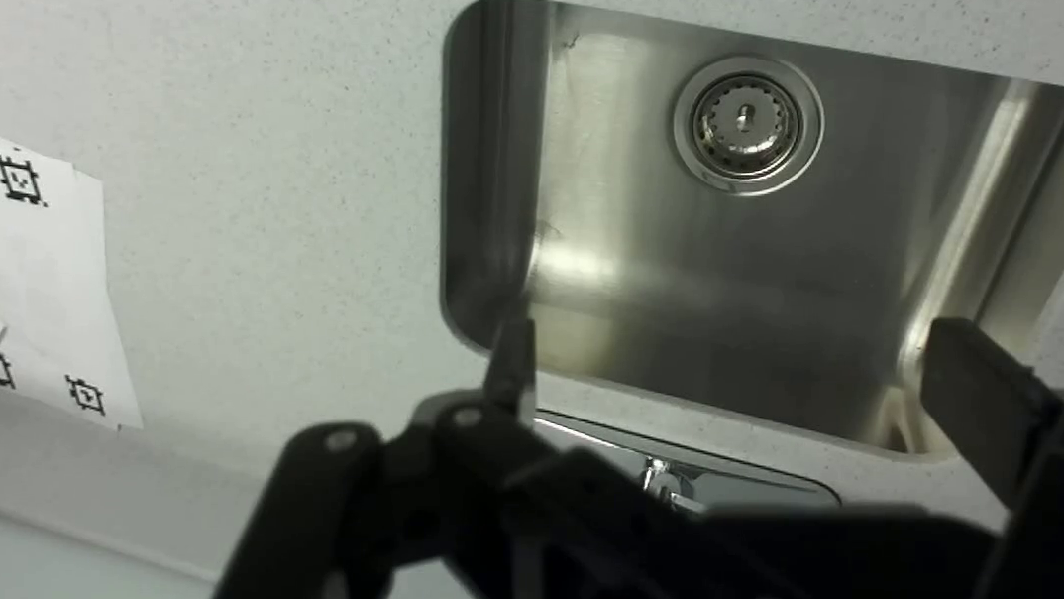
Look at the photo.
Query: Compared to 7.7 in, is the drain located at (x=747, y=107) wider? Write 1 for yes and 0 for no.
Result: 0
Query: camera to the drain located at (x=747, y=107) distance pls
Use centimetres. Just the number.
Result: 57.9
